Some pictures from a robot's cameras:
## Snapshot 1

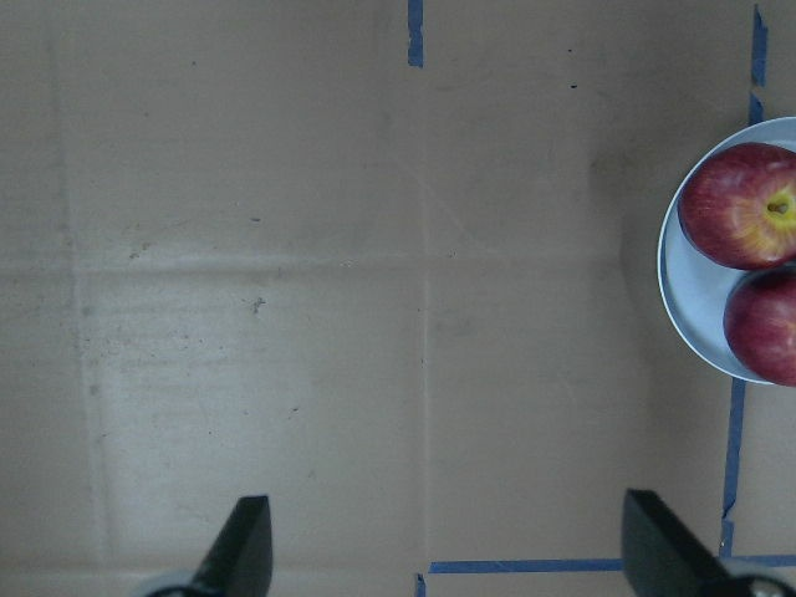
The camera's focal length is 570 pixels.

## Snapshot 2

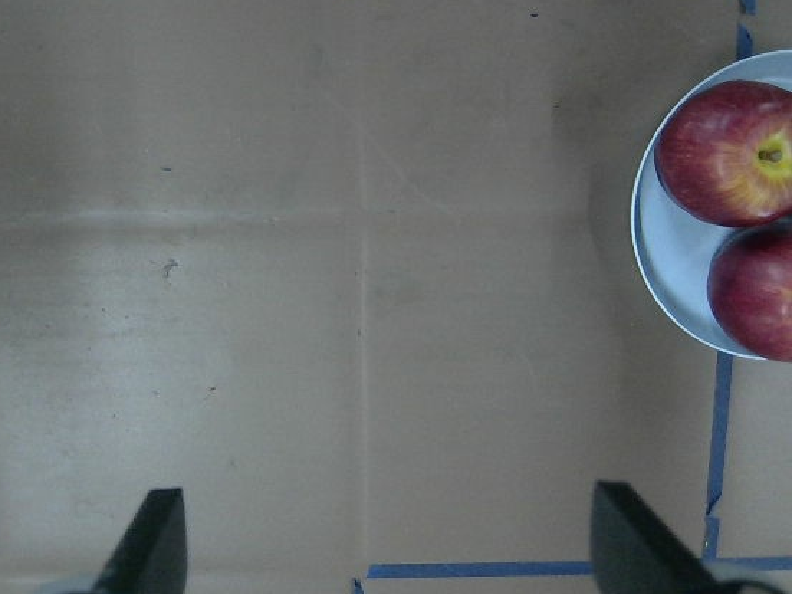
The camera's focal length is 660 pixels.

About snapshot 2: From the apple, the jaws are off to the left as seen in the photo.
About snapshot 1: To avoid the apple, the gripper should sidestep left.
